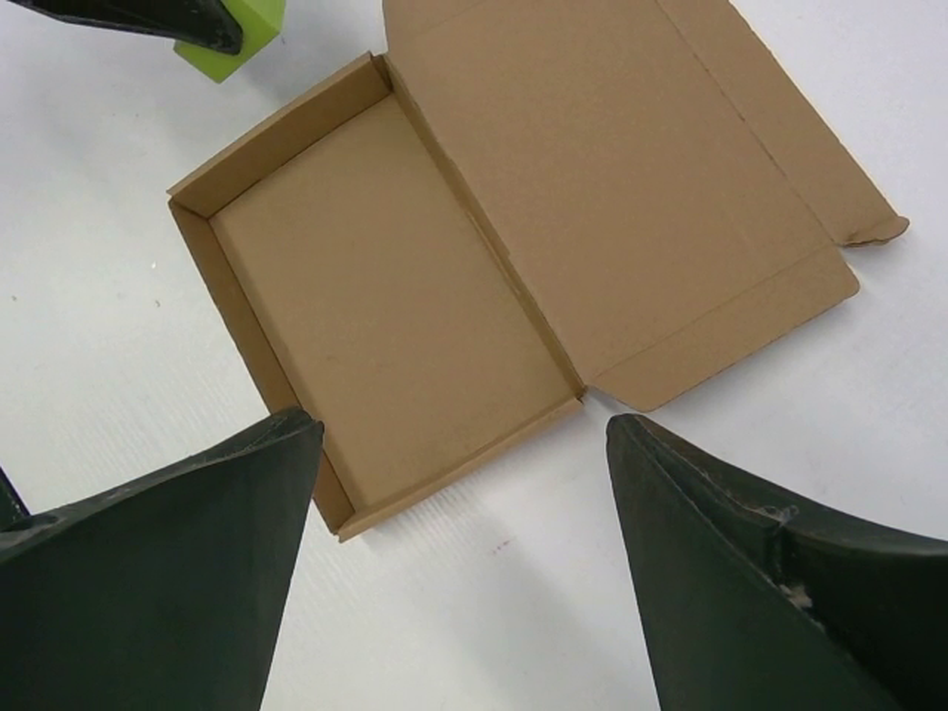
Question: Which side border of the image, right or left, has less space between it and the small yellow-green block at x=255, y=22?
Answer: Left

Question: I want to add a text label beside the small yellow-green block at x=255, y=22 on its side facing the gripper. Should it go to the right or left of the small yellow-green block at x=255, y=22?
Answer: Right

